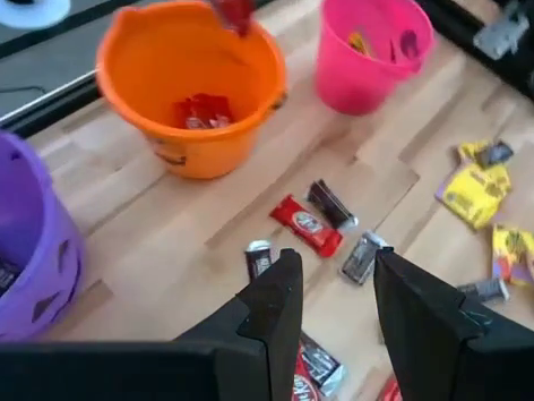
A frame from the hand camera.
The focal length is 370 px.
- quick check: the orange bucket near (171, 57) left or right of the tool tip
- left
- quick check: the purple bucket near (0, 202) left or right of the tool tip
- left
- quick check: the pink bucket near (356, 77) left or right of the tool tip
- right
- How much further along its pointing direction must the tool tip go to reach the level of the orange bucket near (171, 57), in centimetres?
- 32.7 centimetres
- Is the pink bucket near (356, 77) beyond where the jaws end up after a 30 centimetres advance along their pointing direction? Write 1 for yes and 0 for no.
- 1
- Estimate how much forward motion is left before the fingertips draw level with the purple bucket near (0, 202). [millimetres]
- 223 millimetres
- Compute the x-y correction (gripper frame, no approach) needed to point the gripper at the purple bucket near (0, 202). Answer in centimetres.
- 30.0 centimetres to the left; 6.3 centimetres down
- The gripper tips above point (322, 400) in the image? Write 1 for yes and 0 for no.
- 1
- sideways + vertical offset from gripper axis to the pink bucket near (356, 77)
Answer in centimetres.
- 5.0 centimetres to the right; 4.4 centimetres up
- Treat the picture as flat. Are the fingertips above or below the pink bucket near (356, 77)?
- below
